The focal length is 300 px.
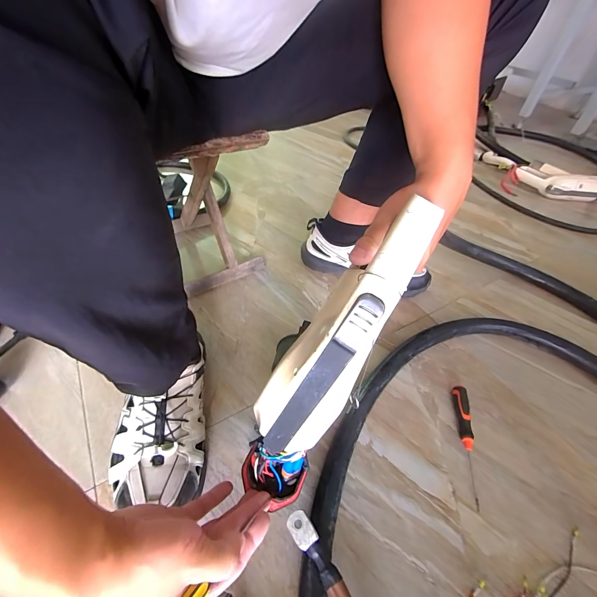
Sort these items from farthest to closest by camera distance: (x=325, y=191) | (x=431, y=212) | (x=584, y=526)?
(x=325, y=191), (x=584, y=526), (x=431, y=212)

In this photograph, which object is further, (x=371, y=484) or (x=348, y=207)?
(x=348, y=207)

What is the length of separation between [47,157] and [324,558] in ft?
1.290

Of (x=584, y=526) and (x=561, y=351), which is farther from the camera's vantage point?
(x=561, y=351)

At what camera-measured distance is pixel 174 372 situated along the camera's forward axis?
0.317 metres

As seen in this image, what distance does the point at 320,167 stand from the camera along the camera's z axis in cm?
108.7

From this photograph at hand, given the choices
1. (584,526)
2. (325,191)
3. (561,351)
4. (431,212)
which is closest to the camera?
(431,212)

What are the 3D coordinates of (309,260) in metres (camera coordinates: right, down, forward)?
(0.025, -0.084, 0.671)

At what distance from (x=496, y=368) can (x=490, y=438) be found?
16.3cm

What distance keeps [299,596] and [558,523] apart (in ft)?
1.119

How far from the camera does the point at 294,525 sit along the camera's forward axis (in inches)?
12.79

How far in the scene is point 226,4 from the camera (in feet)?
0.620

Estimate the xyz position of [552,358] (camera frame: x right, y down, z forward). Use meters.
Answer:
(0.475, 0.113, 0.566)

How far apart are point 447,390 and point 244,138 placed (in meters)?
0.516

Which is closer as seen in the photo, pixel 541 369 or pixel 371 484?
pixel 371 484

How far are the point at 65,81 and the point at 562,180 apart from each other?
141.5 centimetres

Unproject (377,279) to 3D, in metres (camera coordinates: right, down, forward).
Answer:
(0.054, -0.013, 0.207)

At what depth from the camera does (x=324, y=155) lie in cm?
116.2

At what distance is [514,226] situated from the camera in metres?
0.916

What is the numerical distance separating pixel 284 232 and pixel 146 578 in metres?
0.682

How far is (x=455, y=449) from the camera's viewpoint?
1.420ft

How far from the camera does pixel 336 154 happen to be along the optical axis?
3.873ft

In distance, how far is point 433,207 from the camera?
24.2 centimetres
